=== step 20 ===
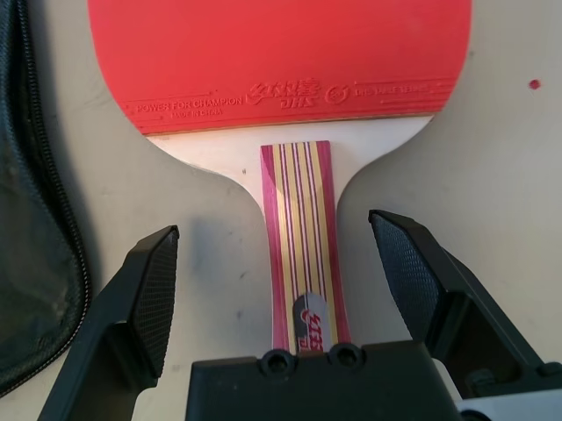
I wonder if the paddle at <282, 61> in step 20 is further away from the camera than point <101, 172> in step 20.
no
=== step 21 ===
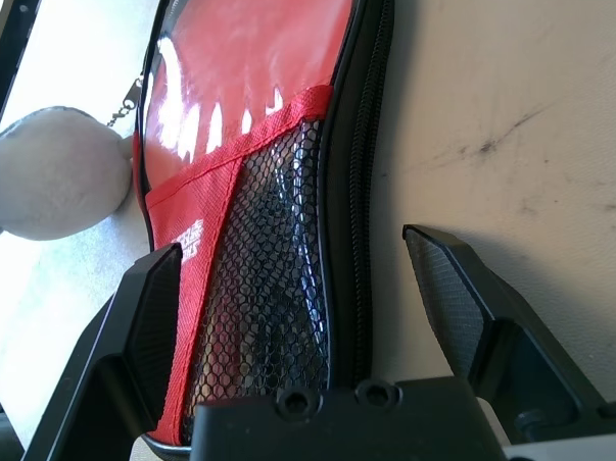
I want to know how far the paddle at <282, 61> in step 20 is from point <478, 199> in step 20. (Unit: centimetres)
10.9cm
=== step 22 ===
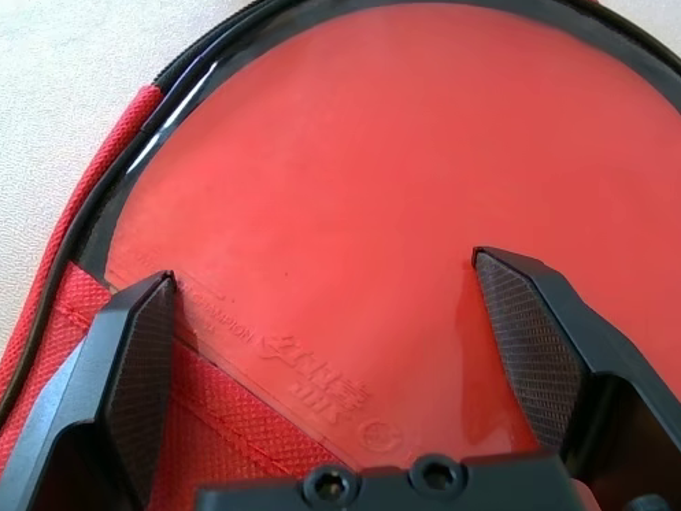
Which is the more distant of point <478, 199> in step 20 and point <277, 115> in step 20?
point <478, 199> in step 20
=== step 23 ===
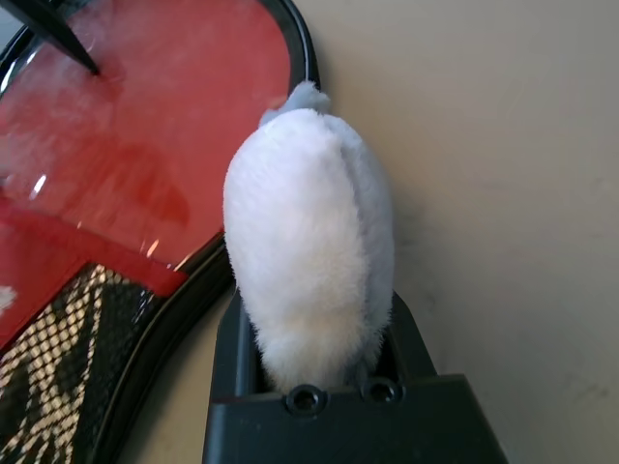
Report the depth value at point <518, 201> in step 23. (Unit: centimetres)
16.1cm
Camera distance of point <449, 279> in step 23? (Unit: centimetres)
15.5cm
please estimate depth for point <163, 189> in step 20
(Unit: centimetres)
15.5cm
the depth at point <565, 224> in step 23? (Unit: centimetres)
15.5cm
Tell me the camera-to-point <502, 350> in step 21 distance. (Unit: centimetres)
8.8cm
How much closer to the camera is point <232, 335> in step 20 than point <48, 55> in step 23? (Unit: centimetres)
7.0cm
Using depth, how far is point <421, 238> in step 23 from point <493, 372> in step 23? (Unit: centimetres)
5.8cm
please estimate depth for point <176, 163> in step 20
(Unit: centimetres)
15.6cm
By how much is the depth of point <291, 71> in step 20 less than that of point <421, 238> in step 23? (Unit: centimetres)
3.3cm
